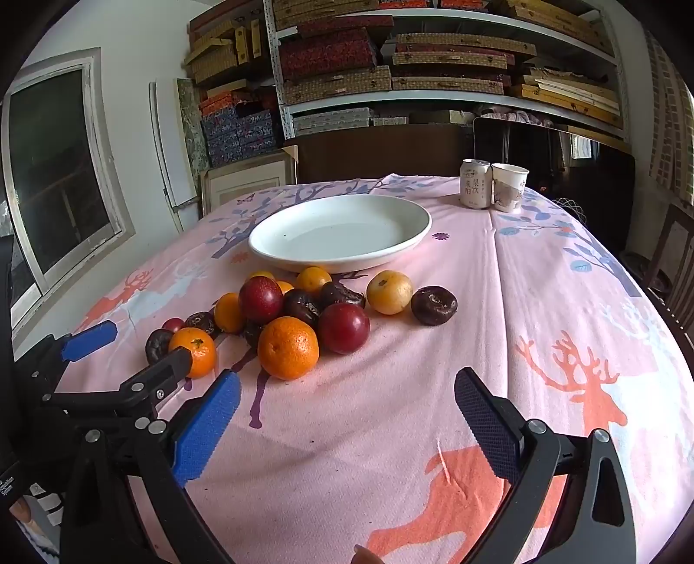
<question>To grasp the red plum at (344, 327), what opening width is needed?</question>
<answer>~4.0 centimetres</answer>
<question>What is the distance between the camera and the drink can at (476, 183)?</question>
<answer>~41.6 centimetres</answer>
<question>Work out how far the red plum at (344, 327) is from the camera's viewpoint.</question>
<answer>~19.6 centimetres</answer>
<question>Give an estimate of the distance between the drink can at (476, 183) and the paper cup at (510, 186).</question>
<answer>~6.5 centimetres</answer>
